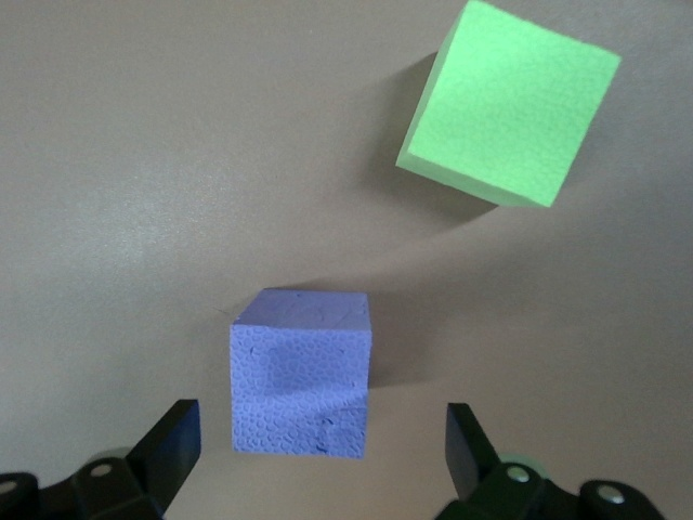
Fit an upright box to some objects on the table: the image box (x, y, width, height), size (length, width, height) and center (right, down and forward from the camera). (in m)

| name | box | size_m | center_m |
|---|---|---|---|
| blue foam cube | [231, 289, 140, 169] | [0.061, 0.058, 0.062] | [-0.019, 0.050, 0.208] |

